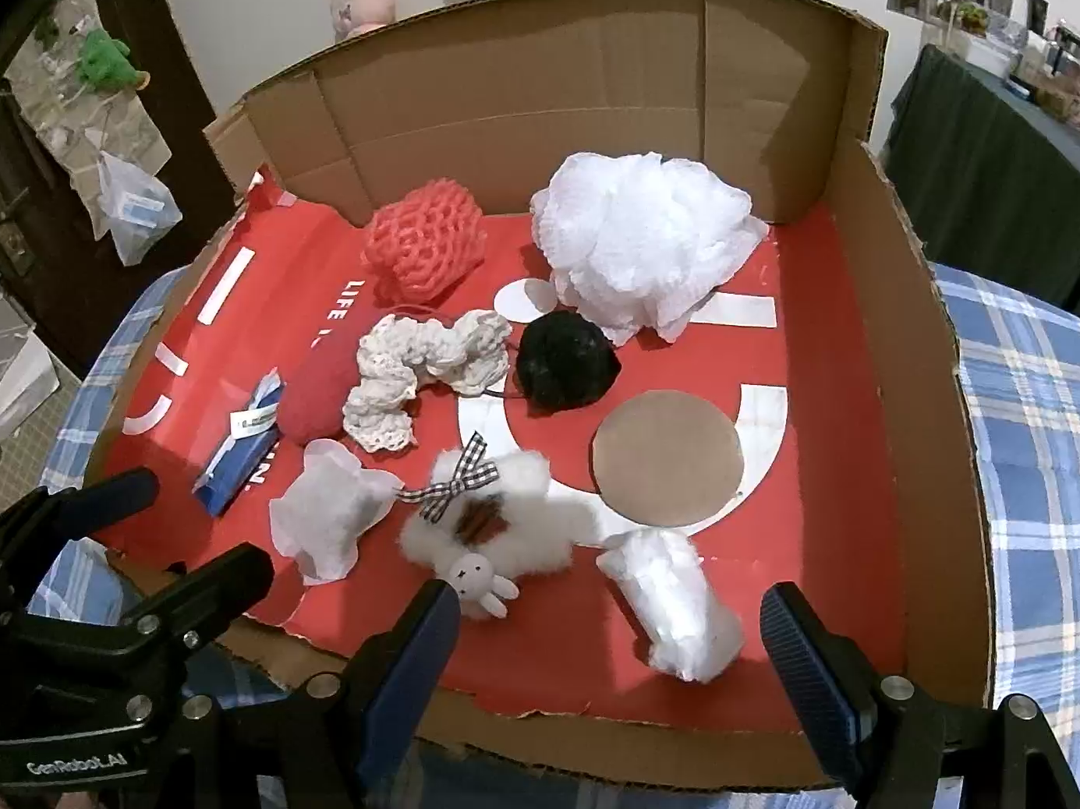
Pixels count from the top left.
Input: Which way would a fan aimed from the white wad at the fluffy white plush push the air, left or right as seen by the camera?
Output: Left.
Input: Which side of the frame, right or left, would you cut away to lose the black pompom while keeping the cream crocheted scrunchie?
Output: Right.
Input: Once the picture is given a quarter turn to the right, is the cream crocheted scrunchie positioned lower or higher than the white wad?
Output: Higher.
Input: Printed on a clear overhead transparency and flipped over, which side of the brown round disc would the fluffy white plush show up on, left or right?
Output: Right.
